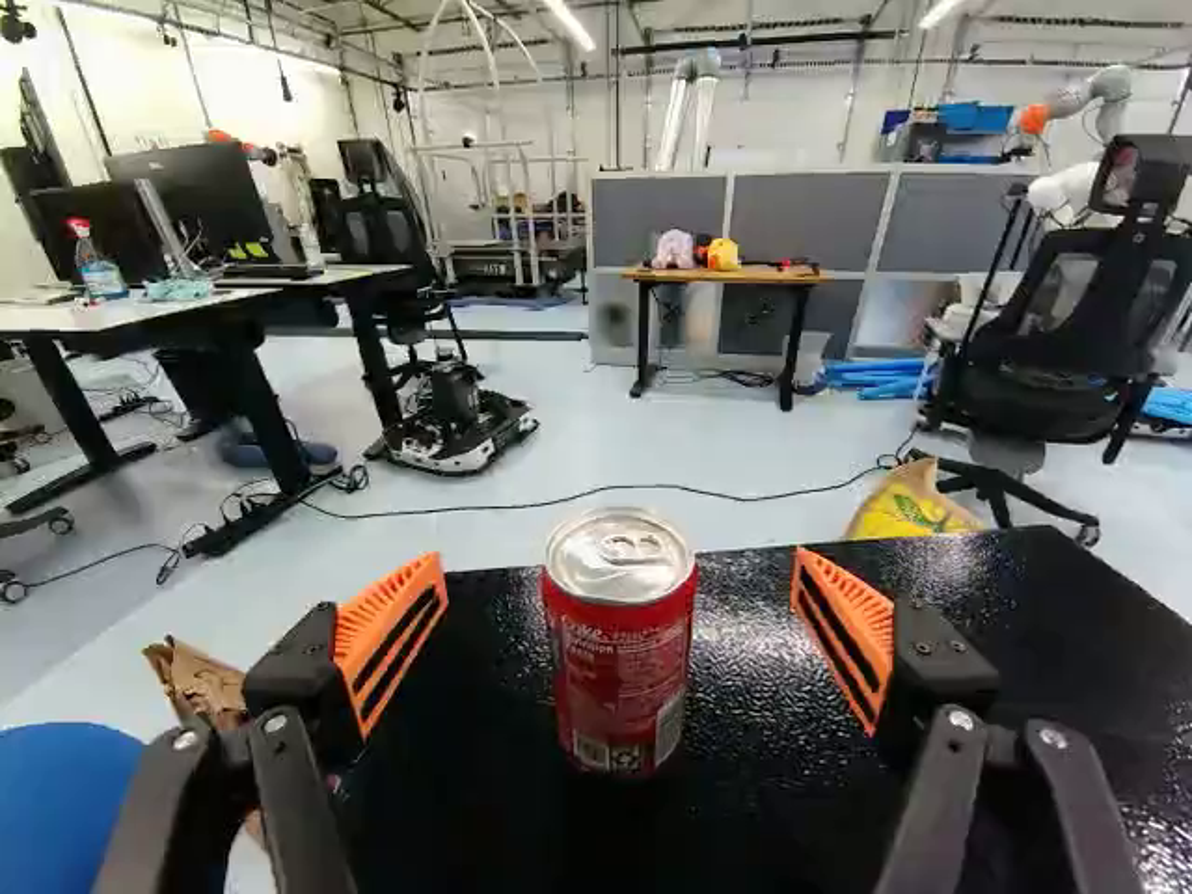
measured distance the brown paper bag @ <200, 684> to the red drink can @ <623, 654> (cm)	103
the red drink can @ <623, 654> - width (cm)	5
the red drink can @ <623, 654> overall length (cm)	11
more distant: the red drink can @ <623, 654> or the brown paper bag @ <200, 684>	brown paper bag
